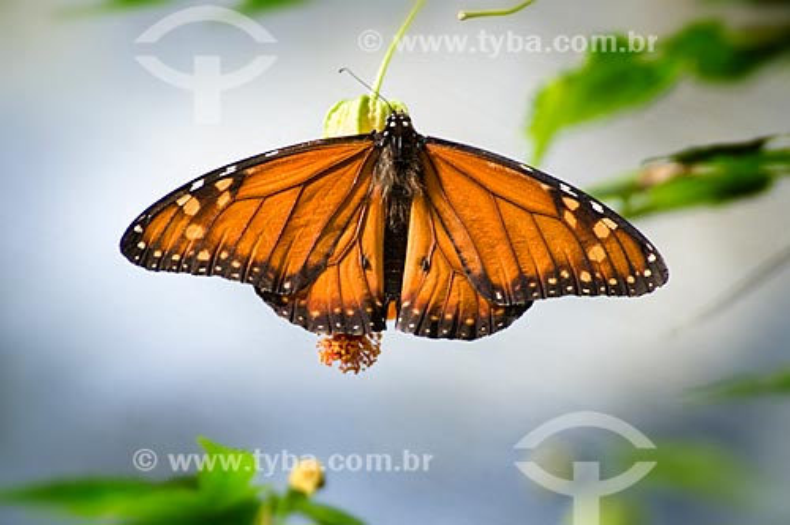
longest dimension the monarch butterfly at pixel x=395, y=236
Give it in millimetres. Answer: close to 88 millimetres
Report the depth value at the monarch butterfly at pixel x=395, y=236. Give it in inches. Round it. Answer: 12 inches.
